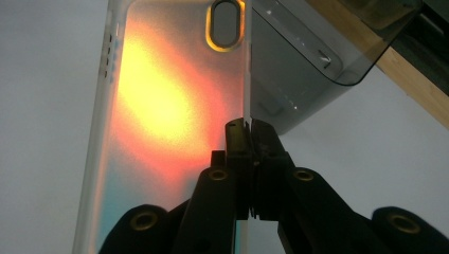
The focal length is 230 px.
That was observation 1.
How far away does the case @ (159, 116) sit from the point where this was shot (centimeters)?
9.6
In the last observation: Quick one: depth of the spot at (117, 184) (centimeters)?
9.0
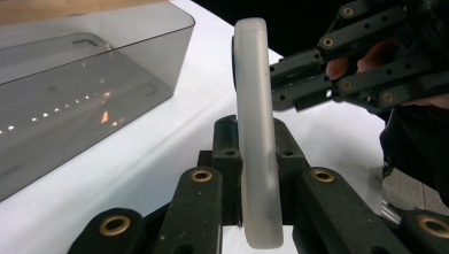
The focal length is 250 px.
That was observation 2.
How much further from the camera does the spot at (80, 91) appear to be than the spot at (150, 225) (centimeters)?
11.3
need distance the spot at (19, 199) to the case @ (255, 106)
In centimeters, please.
19.8
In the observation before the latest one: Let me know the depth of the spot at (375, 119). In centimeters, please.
27.7
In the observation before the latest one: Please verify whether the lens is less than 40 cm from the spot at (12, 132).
yes
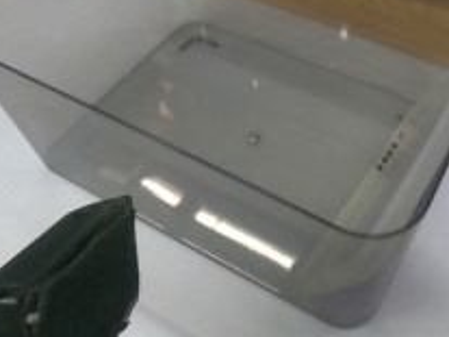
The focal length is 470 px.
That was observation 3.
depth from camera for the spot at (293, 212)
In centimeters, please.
15.5
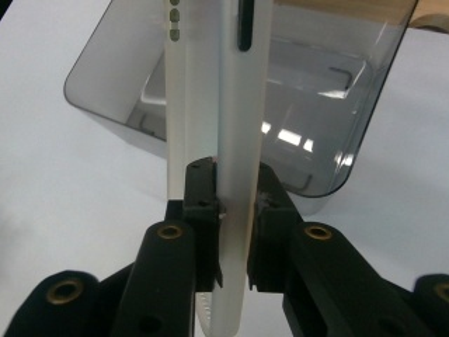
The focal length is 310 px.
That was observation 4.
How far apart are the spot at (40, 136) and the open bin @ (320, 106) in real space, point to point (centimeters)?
32.6
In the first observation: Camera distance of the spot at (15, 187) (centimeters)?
16.3
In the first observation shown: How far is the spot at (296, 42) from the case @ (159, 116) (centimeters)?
25.1
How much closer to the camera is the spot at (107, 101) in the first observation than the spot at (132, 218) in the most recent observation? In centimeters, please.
21.2
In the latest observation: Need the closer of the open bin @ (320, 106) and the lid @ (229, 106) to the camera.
lid
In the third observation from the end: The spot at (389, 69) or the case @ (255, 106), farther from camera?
spot at (389, 69)
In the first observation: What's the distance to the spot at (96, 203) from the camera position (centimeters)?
8.8
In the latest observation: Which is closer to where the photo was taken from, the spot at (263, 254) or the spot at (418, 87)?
spot at (263, 254)
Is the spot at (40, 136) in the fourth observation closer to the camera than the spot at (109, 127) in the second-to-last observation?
no
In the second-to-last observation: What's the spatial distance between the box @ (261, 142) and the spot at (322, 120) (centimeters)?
4.3
